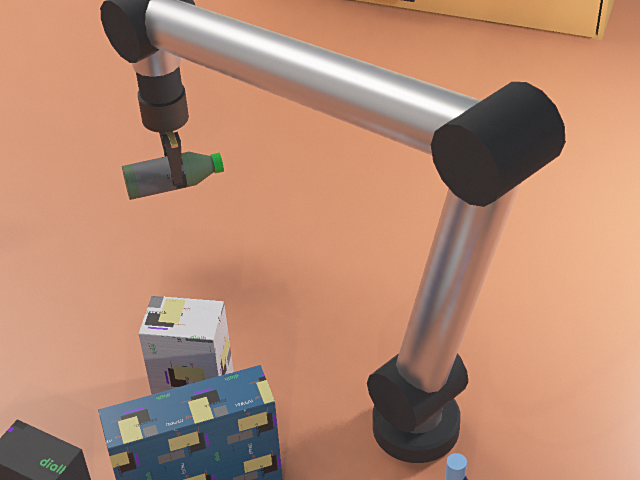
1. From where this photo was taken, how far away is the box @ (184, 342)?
1.44m
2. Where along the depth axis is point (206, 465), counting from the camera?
1.36m
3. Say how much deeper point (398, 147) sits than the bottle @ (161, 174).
0.29m
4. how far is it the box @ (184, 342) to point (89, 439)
0.21m
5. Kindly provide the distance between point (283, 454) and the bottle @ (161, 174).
0.45m
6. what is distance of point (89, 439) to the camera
1.51m
